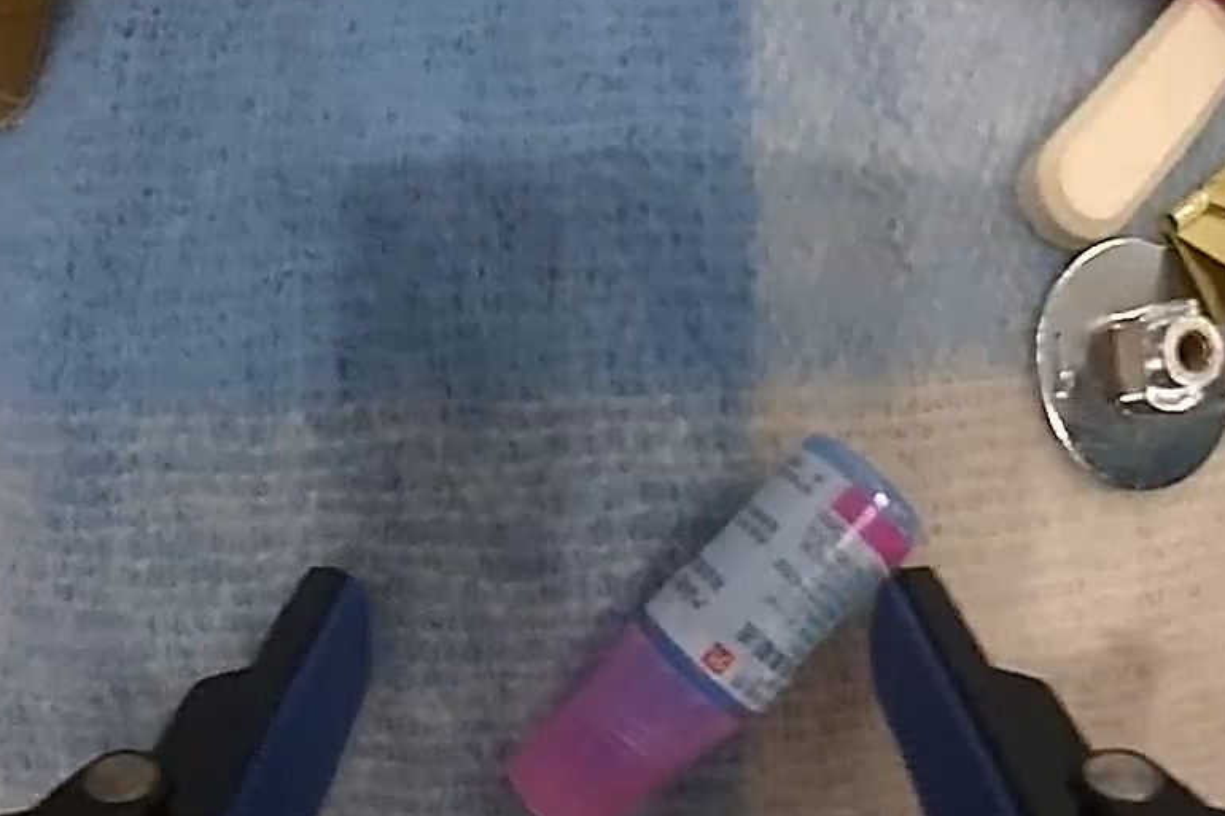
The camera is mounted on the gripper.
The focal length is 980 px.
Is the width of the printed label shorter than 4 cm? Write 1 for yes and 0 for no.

1

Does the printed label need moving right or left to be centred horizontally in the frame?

Left

